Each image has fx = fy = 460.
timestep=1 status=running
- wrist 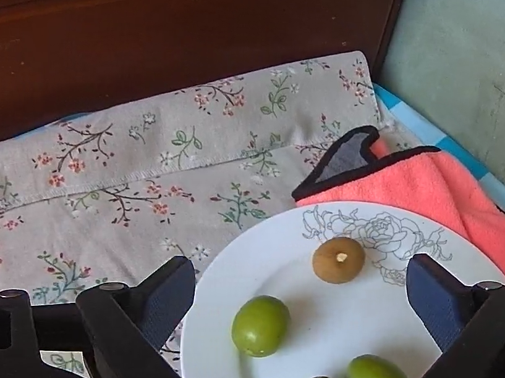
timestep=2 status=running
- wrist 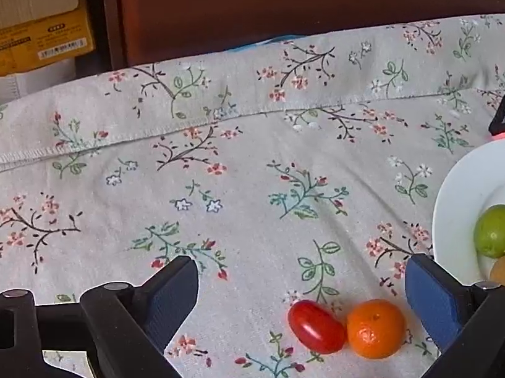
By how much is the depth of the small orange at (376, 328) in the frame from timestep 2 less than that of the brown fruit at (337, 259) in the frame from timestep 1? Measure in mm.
61 mm
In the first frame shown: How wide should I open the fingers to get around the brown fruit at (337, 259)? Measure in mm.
31 mm
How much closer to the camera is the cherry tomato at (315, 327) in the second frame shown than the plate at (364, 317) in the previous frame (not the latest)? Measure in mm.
50 mm
